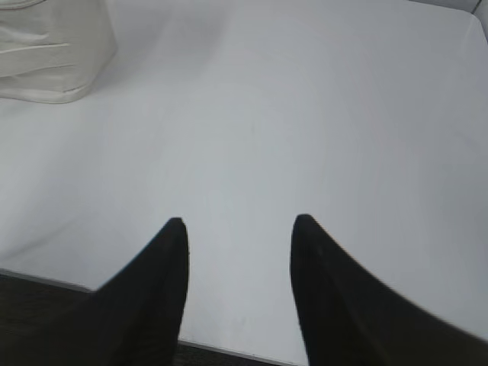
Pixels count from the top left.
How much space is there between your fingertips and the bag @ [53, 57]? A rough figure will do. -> Around 0.33 metres to the bag @ [53, 57].
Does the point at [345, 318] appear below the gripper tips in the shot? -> Yes.
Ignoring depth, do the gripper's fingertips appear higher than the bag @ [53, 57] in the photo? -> No.
